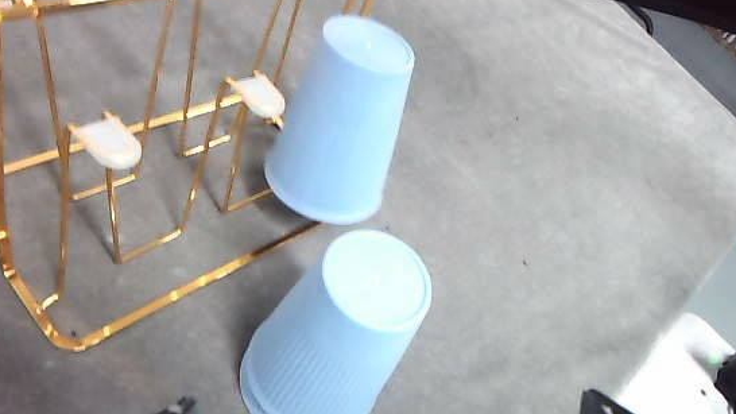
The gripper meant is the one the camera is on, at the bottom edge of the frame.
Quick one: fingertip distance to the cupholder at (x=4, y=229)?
28.5 cm
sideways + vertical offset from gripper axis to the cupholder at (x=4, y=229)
left by 20.2 cm / down by 2.4 cm
